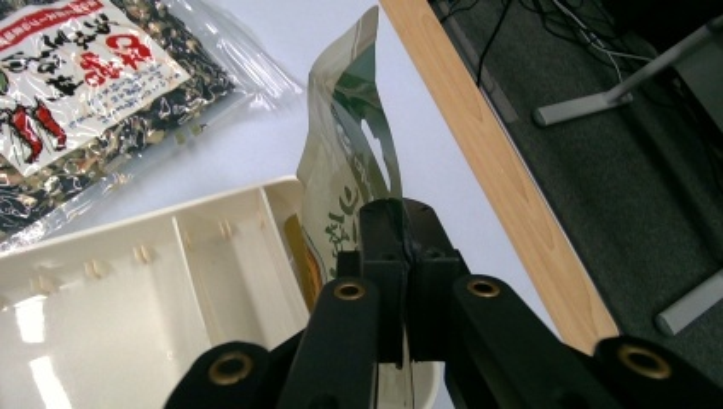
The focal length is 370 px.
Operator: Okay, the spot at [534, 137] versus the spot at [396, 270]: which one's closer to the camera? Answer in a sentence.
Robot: When the spot at [534, 137] and the spot at [396, 270] are compared by distance to the camera, the closer is the spot at [396, 270].
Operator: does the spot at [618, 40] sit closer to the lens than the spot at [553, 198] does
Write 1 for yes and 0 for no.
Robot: 0
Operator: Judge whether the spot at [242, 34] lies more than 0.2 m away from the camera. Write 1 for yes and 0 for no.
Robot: 1
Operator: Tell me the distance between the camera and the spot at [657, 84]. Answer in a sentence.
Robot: Seen from the camera, the spot at [657, 84] lies at a depth of 1.62 m.
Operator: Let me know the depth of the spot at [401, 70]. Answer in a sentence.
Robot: The distance from the camera to the spot at [401, 70] is 0.34 m.
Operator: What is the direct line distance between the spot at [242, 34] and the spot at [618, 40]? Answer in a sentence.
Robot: From the spot at [242, 34] to the spot at [618, 40] it is 1.93 m.
